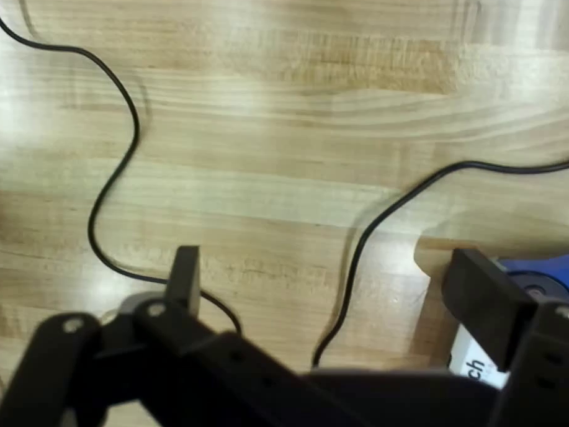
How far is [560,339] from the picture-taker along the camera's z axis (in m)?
0.10

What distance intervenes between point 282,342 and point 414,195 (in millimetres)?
125

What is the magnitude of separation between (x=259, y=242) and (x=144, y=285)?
8.0 centimetres

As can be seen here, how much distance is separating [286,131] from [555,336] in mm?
179

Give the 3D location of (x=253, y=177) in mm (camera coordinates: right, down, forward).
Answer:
(-18, -21, 266)

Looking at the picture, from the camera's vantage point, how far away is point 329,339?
0.29 m

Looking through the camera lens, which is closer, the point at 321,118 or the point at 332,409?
the point at 332,409

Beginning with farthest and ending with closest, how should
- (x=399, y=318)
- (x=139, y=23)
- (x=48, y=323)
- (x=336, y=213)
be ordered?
1. (x=399, y=318)
2. (x=336, y=213)
3. (x=139, y=23)
4. (x=48, y=323)

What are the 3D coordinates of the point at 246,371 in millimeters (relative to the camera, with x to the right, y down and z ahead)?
(-7, 30, 85)

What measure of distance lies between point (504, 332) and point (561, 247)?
0.18m

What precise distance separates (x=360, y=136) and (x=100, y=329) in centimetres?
19.0

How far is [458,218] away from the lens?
0.28 meters

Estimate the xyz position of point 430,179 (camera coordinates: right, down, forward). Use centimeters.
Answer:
(8.2, -1.9, 26.5)

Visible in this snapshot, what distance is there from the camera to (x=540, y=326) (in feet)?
0.37

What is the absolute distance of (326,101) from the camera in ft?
0.83

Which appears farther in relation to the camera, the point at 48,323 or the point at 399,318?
the point at 399,318

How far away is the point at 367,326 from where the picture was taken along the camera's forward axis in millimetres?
295

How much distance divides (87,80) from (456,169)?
0.695 feet

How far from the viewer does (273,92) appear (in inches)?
9.88

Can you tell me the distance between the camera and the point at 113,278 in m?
0.28

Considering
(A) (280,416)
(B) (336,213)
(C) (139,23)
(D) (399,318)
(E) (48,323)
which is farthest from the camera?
(D) (399,318)

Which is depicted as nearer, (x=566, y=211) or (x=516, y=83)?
(x=516, y=83)

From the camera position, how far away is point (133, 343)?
0.348 feet
